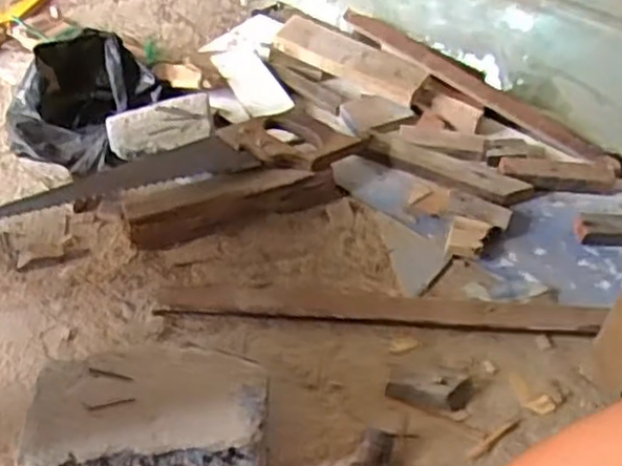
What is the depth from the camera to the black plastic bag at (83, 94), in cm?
96.6
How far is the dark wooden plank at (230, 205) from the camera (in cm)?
86.8
